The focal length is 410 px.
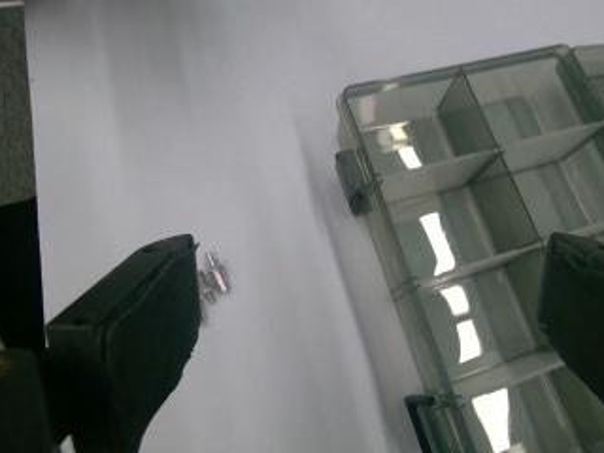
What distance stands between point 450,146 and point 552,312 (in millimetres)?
165

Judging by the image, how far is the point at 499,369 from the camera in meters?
0.19

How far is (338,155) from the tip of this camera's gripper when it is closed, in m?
0.10

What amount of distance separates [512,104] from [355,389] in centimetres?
19.2

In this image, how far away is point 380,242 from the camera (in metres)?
0.21

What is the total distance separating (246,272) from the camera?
0.21 meters

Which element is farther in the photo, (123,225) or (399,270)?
(123,225)

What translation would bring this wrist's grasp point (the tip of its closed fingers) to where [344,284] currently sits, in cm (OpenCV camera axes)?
(0.5, 2.3, 9.9)

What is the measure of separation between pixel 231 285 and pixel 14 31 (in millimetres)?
1177

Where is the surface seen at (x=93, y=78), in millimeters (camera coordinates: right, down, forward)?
(-119, -85, 244)

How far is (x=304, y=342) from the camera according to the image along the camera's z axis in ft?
0.66

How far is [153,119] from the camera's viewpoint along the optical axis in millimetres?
237

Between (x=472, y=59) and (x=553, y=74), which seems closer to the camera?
(x=553, y=74)

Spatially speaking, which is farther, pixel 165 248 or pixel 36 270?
pixel 36 270

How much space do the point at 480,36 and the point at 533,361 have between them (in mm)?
205

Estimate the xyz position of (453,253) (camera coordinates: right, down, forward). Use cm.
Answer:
(8.2, 1.5, 21.5)

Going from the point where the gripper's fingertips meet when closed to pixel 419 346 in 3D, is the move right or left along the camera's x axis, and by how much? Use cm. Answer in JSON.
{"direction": "right", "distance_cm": 3.5}

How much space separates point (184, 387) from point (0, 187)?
37.38 inches

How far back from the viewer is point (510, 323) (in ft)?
0.67

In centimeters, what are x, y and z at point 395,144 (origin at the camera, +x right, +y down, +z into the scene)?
(5.4, -4.7, 23.4)

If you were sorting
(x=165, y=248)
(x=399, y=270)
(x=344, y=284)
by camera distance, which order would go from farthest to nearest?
(x=344, y=284) > (x=399, y=270) > (x=165, y=248)

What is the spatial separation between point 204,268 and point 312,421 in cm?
9.0

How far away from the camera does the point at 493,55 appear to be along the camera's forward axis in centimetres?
25.7

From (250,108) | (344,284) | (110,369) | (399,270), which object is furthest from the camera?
(250,108)

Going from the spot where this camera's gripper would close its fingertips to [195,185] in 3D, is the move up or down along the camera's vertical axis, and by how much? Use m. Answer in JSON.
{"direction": "up", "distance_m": 0.028}

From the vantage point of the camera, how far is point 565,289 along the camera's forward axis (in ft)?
0.27

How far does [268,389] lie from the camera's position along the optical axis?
194 mm
